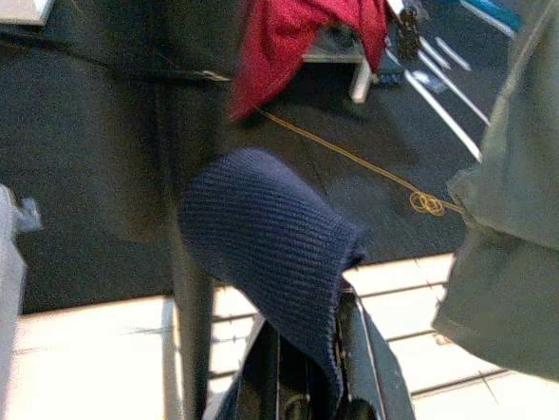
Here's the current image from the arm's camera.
<question>How far back is the surface at [424, 201] relative to the surface at [251, 218], as seen by the camera? (Unit: cm) Reply in plain English.</question>
<answer>Depth-wise, the surface at [424, 201] exceeds the surface at [251, 218] by 119.1 cm.</answer>
<question>What's the as-the-crow-flies distance from the surface at [214, 158] to the surface at [299, 32]? (Unit: cm) Reply in plain English.</question>
<answer>The real-world distance between the surface at [214, 158] and the surface at [299, 32] is approximately 121.0 cm.</answer>
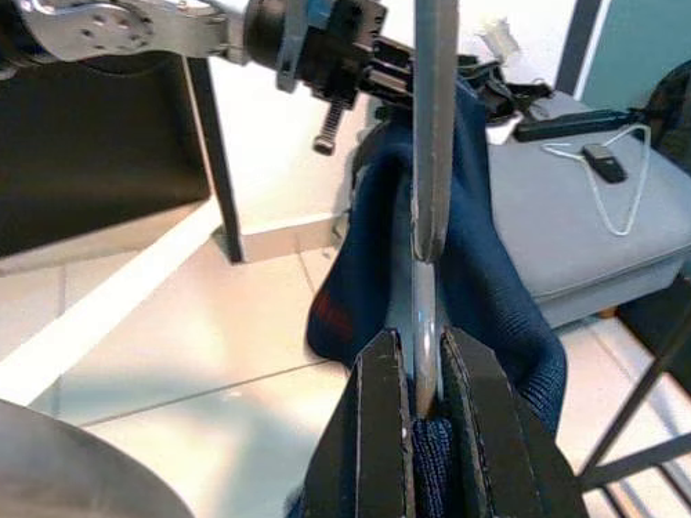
<question>How far back is the surface at [688, 195] relative to the surface at [481, 500], as seen by the camera? (Unit: cm) Reply in plain English.</question>
<answer>Depth-wise, the surface at [688, 195] exceeds the surface at [481, 500] by 88.3 cm.</answer>
<question>What's the as-the-crow-flies distance from the surface at [679, 210] to the surface at [688, 195]? (Unit: cm) Reply in plain English.</question>
<answer>The real-world distance between the surface at [679, 210] and the surface at [688, 195] is approximately 4.9 cm.</answer>
